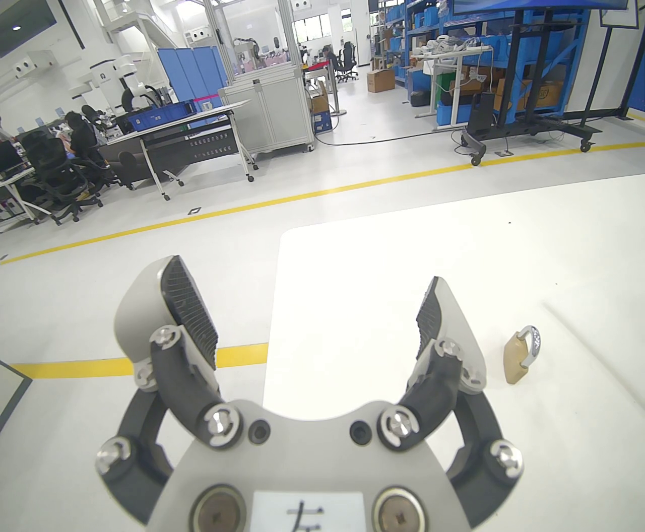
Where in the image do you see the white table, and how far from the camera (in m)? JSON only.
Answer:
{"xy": [453, 252], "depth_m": 0.382}

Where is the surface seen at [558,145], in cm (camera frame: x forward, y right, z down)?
(198.6, 220.9, -109.1)

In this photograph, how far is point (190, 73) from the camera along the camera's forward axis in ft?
16.52

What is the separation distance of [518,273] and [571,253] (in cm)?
10.0

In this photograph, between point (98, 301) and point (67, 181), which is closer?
point (98, 301)

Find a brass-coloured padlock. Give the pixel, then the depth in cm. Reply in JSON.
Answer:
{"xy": [522, 354], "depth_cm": 22.4}

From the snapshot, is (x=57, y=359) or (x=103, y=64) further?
(x=103, y=64)

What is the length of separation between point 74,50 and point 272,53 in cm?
516.4

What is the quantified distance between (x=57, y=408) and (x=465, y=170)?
10.364ft

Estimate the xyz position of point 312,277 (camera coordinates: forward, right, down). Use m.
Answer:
(0.397, -0.002, 0.019)

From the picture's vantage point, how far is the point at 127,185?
332.8 centimetres

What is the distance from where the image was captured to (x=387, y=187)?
203.2 centimetres

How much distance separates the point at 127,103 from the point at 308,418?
4.22m

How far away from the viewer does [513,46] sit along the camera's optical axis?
1.72 meters

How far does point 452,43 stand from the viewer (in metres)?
2.57

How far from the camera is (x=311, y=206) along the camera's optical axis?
6.687 feet

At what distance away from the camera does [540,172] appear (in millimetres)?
1740

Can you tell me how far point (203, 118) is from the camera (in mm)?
2311

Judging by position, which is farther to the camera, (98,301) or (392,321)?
(98,301)
